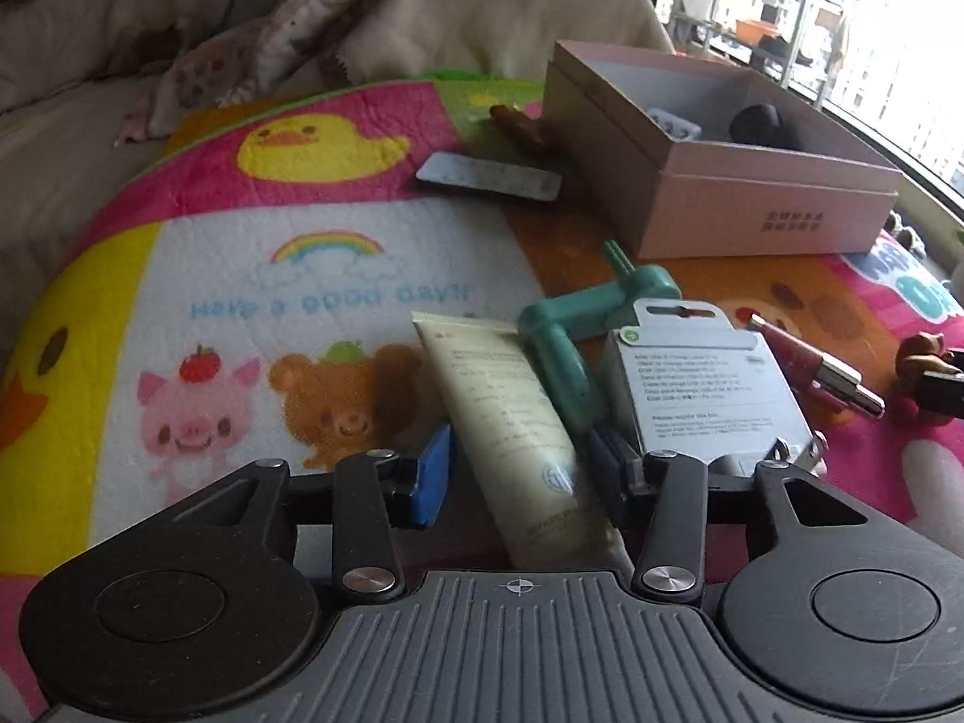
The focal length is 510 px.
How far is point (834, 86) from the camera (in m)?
1.798
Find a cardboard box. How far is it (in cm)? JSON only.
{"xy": [711, 196], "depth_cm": 23.6}
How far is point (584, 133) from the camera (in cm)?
30.9
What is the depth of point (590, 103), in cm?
29.3
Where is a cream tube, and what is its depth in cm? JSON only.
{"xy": [518, 447], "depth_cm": 12.8}
